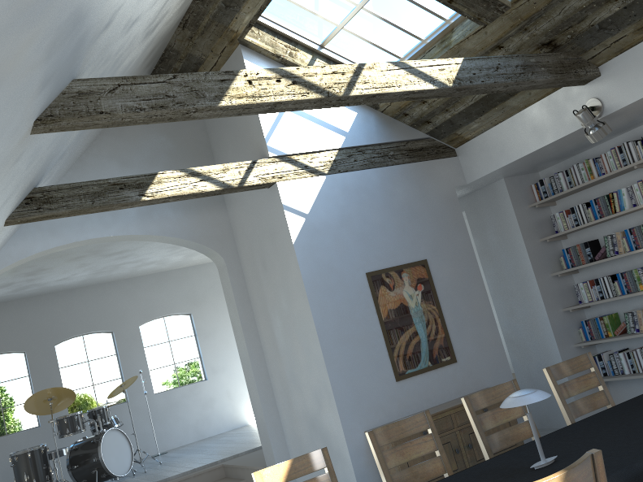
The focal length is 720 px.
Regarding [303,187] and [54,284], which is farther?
[54,284]

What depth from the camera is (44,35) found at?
2794 mm

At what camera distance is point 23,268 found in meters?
9.20

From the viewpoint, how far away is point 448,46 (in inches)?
248

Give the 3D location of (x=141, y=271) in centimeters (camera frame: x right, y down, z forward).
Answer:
(-300, 51, 1201)

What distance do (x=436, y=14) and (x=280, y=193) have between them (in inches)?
83.4

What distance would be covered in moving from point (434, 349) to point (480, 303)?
2.54 ft

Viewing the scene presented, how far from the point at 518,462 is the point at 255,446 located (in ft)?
19.9

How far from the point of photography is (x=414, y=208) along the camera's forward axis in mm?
7318

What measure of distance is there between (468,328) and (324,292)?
1.63 meters

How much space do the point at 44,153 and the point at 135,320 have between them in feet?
25.1

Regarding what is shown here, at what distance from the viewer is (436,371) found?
696 cm

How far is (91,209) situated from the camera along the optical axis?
587 cm

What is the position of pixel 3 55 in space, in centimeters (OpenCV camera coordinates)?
(-112, -65, 251)

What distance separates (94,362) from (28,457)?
3035mm

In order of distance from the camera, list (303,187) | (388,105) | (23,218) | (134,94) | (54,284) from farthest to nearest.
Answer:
(54,284) > (388,105) > (303,187) > (23,218) > (134,94)

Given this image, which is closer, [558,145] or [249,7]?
[249,7]

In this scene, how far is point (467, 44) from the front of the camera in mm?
6163

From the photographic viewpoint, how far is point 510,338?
27.3 ft

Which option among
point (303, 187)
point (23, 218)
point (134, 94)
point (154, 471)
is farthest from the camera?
point (154, 471)

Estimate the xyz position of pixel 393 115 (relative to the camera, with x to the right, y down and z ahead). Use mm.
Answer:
(740, -1295, 7434)

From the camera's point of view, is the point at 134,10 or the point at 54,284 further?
the point at 54,284

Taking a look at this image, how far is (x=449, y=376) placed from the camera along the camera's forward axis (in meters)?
7.01
